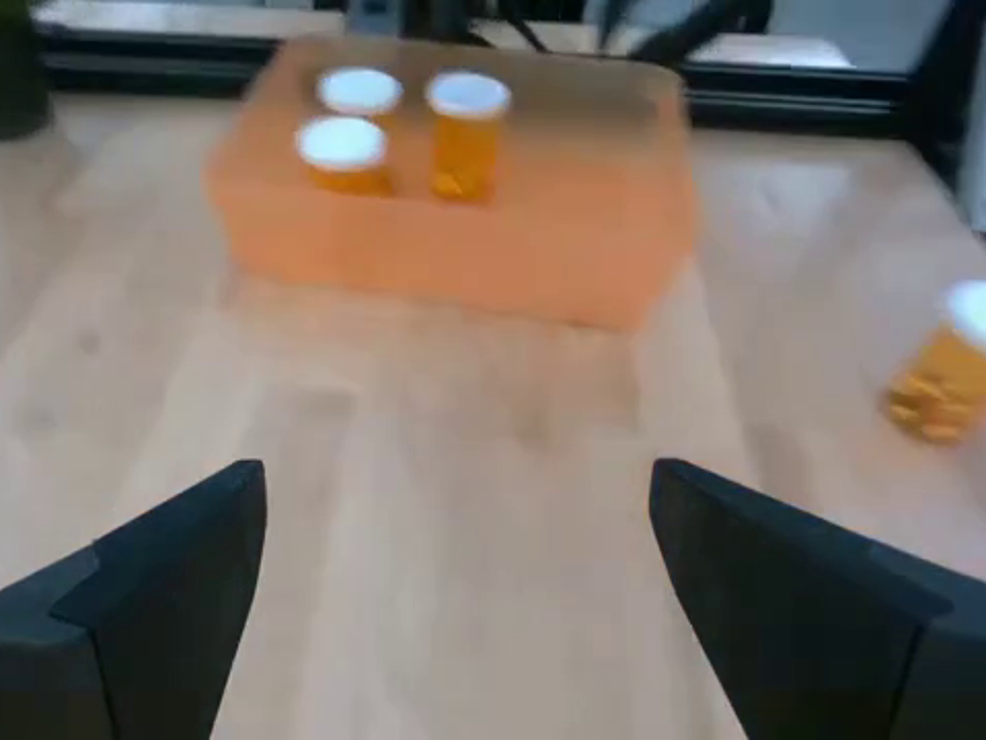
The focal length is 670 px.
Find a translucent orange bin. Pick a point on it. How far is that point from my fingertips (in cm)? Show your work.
Where the fingertips would meet: at (463, 492), depth ≈ 11.0 cm
Translucent orange bin: at (563, 253), depth ≈ 32.2 cm
Forward = object depth - fingertip depth = 32.2 - 11.0 = 21.2 cm
Right of the fingertips ≈ 6.8 cm
Down from the fingertips ≈ -7.8 cm
Distance = √(forward² + right² + down²) = √(21.2² + 6.8² + (-7.8)²) = 23.6 cm
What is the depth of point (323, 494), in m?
0.292
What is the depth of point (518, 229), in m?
0.315
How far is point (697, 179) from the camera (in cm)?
45.2
